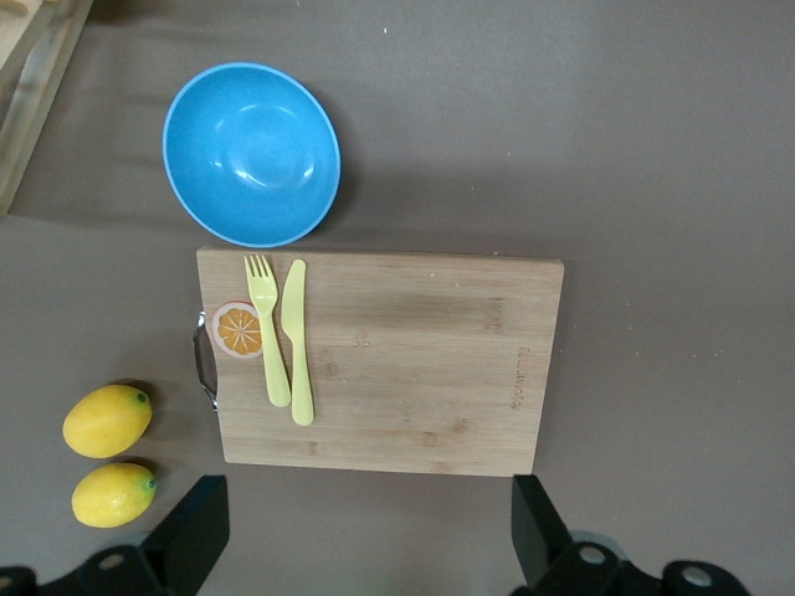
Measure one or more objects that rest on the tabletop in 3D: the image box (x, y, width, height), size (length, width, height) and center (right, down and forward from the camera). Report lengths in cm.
- blue bowl: [163, 63, 177, 185]; [13.2, 12.8, 5.1]; [-11.0, -11.3, 38.9] cm
- yellow lemon: [62, 385, 90, 73]; [7.2, 6.2, 5.7]; [-28.1, 11.5, 47.9] cm

